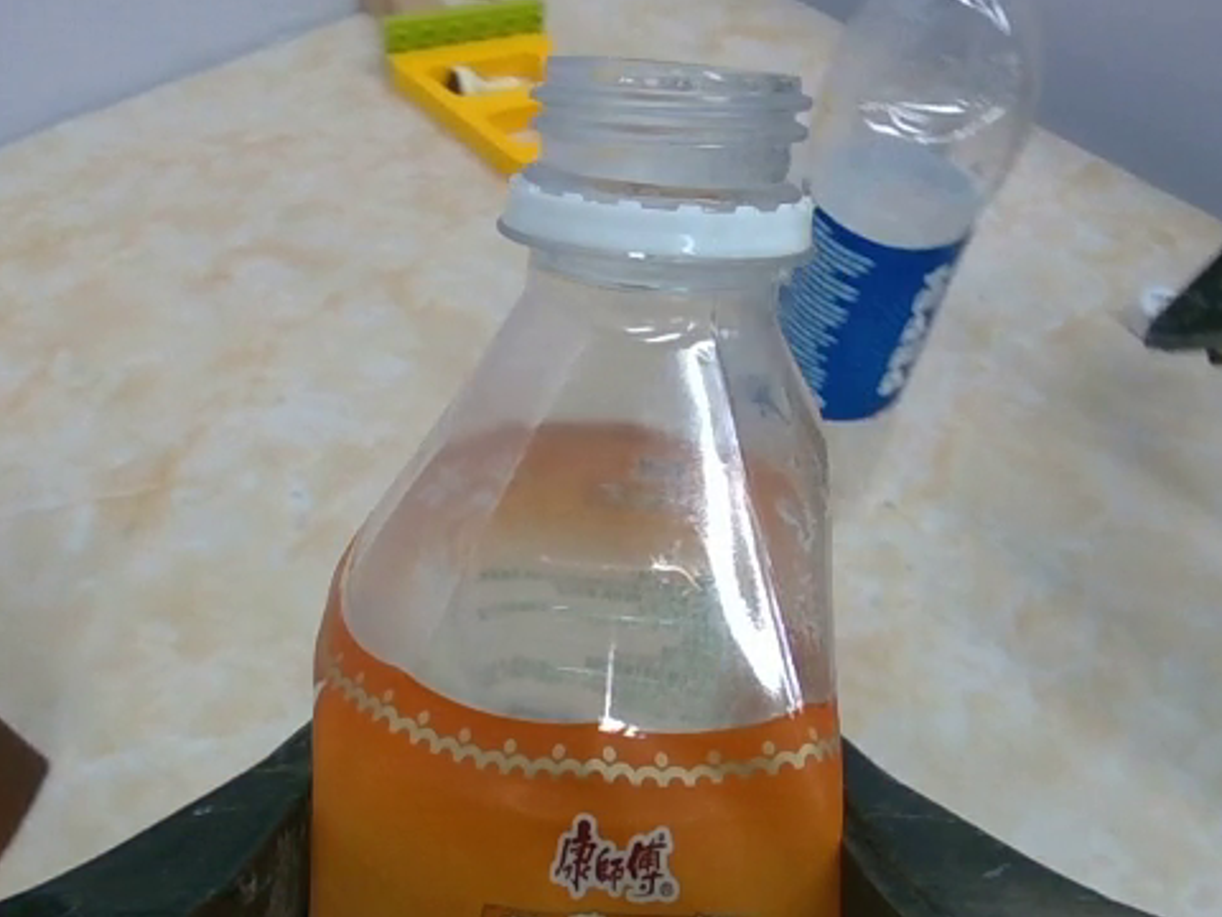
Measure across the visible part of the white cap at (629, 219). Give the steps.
Actual size ~ 3.0 cm
Endpoints: (506, 210), (810, 233)
Size in the image = sqrt((810 - 506)**2 + (233 - 210)**2) = 305 px
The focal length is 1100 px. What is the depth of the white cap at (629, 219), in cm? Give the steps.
Distance from the camera = focal length * actual size / size in the image = 1100 * 3.0 / 305 = 10.8 cm
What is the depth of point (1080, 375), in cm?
51.6
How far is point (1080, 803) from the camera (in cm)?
38.3
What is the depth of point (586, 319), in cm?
10.3
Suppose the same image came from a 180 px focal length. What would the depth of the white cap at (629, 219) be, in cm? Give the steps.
Distance from the camera = focal length * actual size / size in the image = 180 * 3.0 / 305 = 1.8 cm
